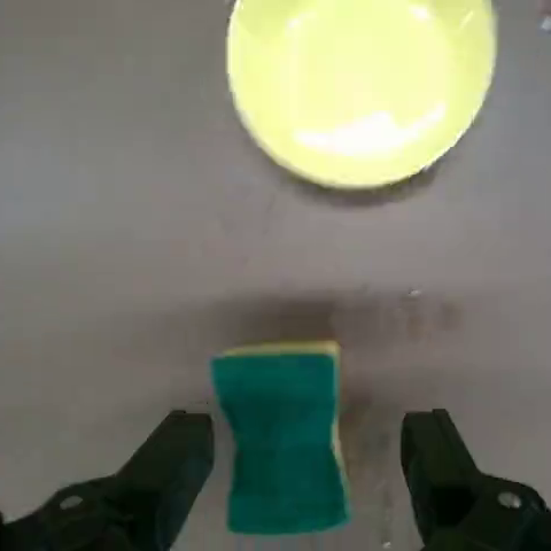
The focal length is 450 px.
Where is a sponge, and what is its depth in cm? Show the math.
Position in the image: (282, 442)
Endpoints: (235, 441), (338, 435)
Size in the image = √((338 - 235)² + (441 - 435)²) = 103 px
Actual size ≈ 5.6 cm
Distance = focal length × actual size / size in the image = 450 × 5.6 / 103 = 24.5 cm
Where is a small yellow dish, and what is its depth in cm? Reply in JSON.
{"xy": [363, 85], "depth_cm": 23.3}
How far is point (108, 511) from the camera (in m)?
0.087
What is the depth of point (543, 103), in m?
0.238
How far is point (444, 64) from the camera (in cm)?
22.2
